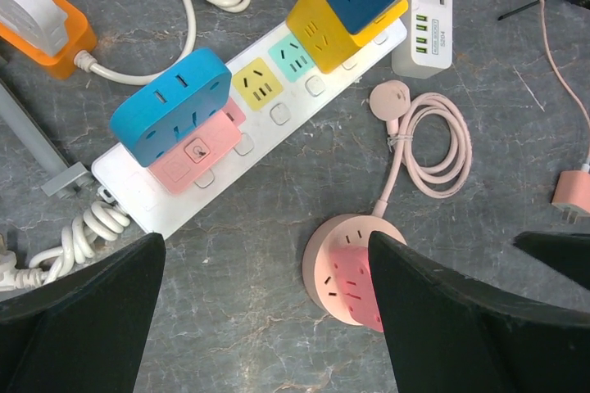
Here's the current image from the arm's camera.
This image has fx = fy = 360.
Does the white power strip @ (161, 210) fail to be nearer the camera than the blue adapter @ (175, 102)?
yes
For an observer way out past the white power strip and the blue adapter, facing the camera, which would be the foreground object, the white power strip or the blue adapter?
the white power strip
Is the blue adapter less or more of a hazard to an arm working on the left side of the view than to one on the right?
more
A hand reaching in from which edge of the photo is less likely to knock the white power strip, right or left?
right
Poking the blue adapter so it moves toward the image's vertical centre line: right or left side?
left
